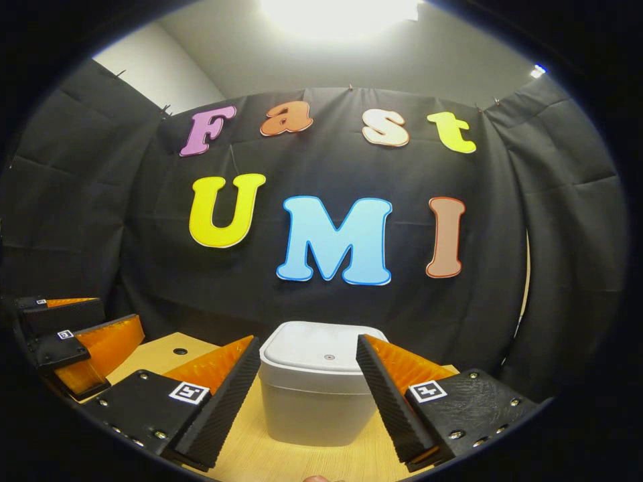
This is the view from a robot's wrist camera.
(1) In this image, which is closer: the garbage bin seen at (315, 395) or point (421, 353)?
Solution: the garbage bin seen at (315, 395)
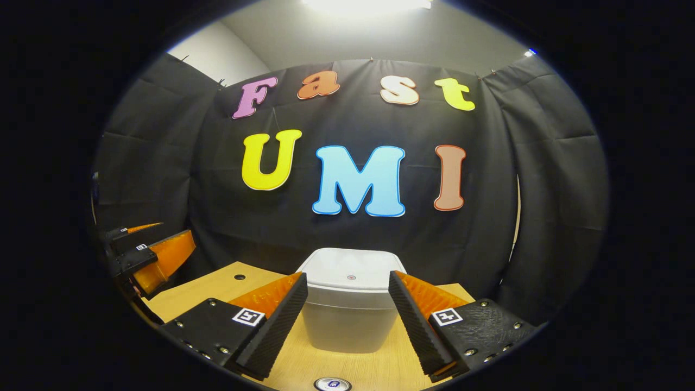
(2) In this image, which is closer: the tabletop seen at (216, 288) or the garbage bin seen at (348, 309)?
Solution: the garbage bin
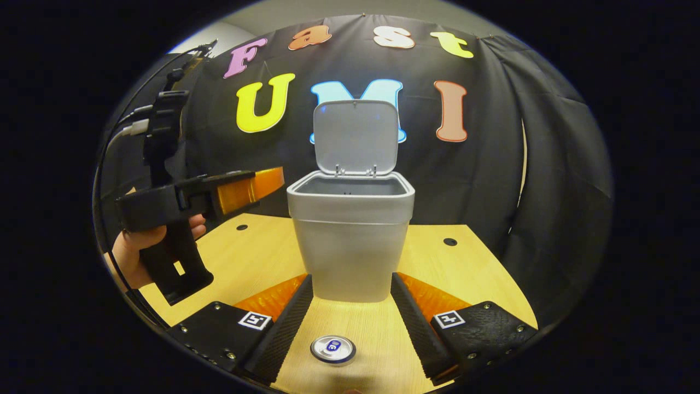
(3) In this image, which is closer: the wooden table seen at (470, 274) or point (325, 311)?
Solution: point (325, 311)
